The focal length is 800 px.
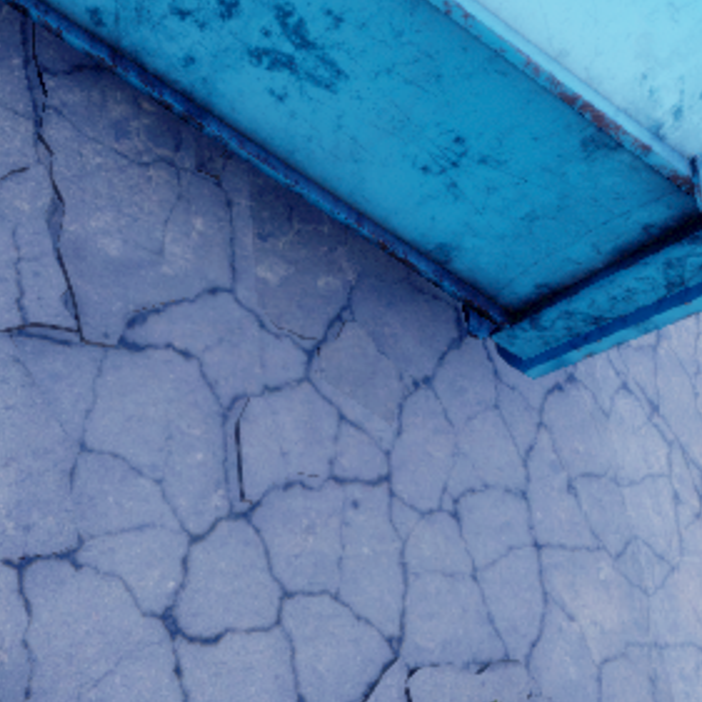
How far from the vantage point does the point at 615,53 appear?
3393 millimetres

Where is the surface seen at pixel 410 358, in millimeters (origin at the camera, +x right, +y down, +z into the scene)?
(334, 57, 5160)

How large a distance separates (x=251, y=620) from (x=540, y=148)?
2571mm

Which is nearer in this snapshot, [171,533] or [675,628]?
[171,533]

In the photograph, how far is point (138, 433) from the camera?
3927 mm

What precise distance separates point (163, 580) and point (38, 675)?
28.3 inches

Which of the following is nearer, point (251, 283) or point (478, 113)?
point (478, 113)

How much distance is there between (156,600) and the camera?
11.9 feet

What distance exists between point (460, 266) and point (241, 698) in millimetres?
2515

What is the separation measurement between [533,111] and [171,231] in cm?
203

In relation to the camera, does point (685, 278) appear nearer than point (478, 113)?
No

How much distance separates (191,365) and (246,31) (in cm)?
168

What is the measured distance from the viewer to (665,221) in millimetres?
3900

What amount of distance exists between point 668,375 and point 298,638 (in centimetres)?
383

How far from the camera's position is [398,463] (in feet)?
15.6

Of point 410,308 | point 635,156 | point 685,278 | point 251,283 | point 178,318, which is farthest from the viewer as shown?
point 410,308

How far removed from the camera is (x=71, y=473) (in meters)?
3.65

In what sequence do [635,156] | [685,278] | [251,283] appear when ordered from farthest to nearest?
[251,283] > [685,278] > [635,156]

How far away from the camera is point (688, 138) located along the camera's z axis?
357 centimetres

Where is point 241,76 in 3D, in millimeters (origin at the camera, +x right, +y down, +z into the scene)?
(-552, -1312, 3862)

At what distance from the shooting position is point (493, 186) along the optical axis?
4.00m

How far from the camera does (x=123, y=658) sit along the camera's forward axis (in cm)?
345

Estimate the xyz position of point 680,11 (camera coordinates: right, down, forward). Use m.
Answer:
(1.21, -1.28, 3.37)
